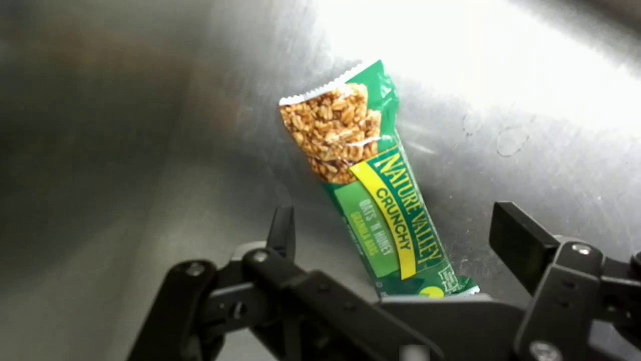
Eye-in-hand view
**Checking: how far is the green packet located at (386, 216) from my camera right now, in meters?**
0.17 m.

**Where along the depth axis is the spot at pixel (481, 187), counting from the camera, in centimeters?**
20 cm.

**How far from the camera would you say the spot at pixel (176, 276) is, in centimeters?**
10 cm.

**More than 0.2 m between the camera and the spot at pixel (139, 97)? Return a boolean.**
False

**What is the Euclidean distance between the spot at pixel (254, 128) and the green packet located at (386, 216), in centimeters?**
8 cm.

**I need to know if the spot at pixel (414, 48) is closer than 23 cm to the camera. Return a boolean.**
True

